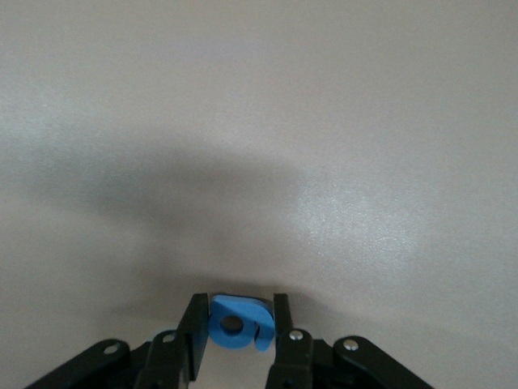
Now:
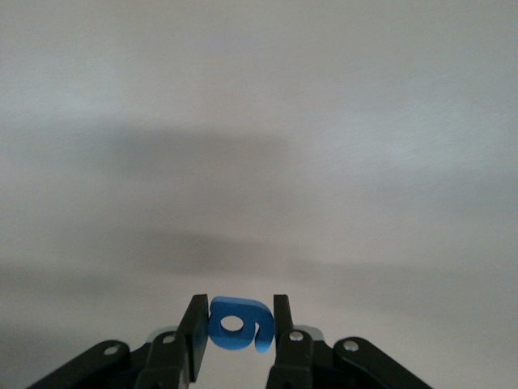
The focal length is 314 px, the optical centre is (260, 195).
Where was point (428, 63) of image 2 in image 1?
[65, 160]
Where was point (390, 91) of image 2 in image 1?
[11, 189]
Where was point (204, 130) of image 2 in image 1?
out of view
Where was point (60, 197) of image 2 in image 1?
out of view
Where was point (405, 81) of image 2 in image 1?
[33, 178]
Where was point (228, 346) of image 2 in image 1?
moved
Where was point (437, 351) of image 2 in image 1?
out of view
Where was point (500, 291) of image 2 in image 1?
out of view
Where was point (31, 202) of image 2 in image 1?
out of view
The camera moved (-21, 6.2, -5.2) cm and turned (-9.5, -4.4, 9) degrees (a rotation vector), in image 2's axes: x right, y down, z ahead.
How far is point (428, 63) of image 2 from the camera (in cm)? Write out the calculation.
Match in image 1: (65, 160)
Lens distortion: small
With the camera's turn undone = (65, 160) rotated by (9.5, 4.4, -9) degrees = (86, 138)
Shift in x = 86 − 428 = -342 px
Pixels from centre = 86 − 260 = -174 px
Depth = (focal length × move right − pixels from centre × move ahead) ÷ shift = (314 × (-21) − (-174) × (-5.2)) ÷ (-342) = (-6594 − 904.8) ÷ (-342) = -7498.8 ÷ (-342) = 21.9 cm
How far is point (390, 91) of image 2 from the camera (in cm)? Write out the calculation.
Match in image 1: (11, 189)
Lens distortion: small
With the camera's turn undone = (11, 189) rotated by (9.5, 4.4, -9) degrees = (45, 174)
Shift in x = 45 − 390 = -345 px
Pixels from centre = 45 − 260 = -215 px
Depth = (focal length × move right − pixels from centre × move ahead) ÷ shift = (314 × (-21) − (-215) × (-5.2)) ÷ (-345) = (-6594 − 1118) ÷ (-345) = -7712 ÷ (-345) = 22.4 cm
